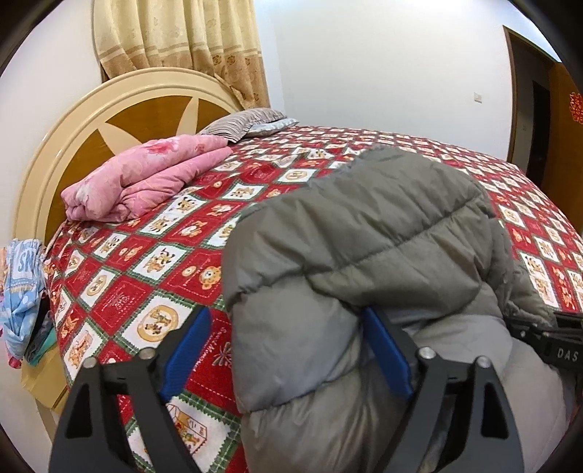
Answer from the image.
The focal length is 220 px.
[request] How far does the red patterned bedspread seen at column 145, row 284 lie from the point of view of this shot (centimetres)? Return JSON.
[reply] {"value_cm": 26.9}
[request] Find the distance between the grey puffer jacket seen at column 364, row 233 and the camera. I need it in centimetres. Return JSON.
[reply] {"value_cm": 10.9}
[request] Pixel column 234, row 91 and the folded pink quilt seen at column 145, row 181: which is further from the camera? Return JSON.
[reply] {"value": "pixel column 234, row 91"}
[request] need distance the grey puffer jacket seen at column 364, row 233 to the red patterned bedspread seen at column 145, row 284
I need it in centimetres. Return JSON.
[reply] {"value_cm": 29.2}
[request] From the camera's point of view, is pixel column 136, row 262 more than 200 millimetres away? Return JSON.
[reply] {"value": true}
